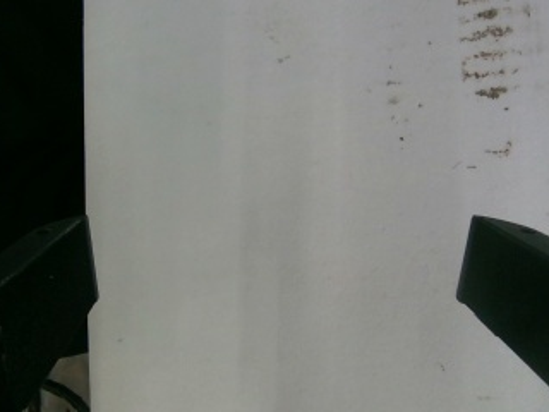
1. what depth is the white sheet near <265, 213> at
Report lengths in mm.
214 mm
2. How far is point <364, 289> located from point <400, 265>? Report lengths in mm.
24 mm
